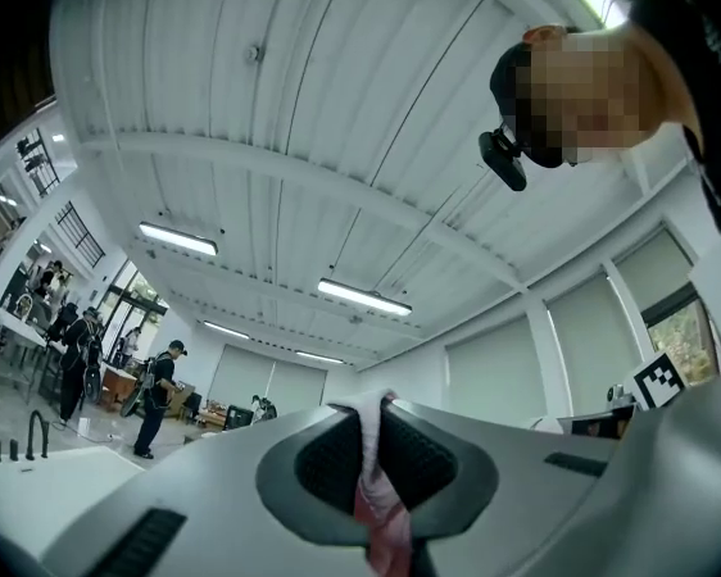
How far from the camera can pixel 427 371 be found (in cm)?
320.1

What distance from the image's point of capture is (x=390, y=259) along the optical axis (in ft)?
7.059

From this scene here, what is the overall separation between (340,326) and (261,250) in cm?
209.8

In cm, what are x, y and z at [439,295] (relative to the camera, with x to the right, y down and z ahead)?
(109.5, 9.0, 256.4)

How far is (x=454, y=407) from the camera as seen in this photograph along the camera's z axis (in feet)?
7.973

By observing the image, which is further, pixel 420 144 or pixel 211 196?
pixel 211 196

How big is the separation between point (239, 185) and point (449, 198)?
186.7cm

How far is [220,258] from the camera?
2510 millimetres

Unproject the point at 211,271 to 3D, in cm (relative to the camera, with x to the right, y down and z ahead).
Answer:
(-229.1, -29.5, 258.8)

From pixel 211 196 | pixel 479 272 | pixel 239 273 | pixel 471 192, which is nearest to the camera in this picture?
pixel 471 192

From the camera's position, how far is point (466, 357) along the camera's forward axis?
2.672 metres

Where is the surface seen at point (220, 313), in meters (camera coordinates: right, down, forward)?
(-3.207, 0.526, 3.882)

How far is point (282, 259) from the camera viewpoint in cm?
239.4

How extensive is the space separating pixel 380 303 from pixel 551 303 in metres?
2.105

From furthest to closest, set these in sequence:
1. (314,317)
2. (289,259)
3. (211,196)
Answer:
(314,317) > (289,259) > (211,196)

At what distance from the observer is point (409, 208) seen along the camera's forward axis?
157.0 cm

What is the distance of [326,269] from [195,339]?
4330mm

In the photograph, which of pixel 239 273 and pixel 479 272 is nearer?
pixel 479 272

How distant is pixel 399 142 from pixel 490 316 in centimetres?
244.8

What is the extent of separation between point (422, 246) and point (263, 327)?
3775 millimetres

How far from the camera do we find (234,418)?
87.75 inches

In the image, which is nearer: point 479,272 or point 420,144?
point 420,144

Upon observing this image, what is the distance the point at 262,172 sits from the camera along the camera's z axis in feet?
4.233
